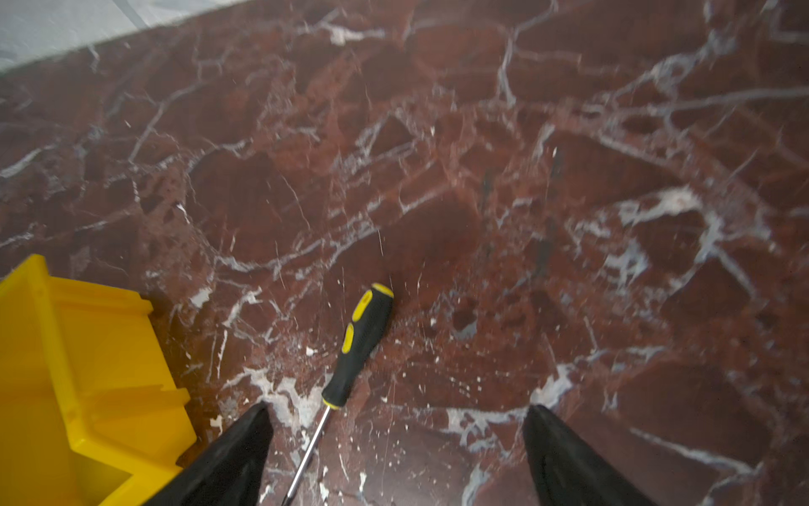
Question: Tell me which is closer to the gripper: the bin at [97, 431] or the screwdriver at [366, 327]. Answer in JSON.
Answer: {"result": "screwdriver"}

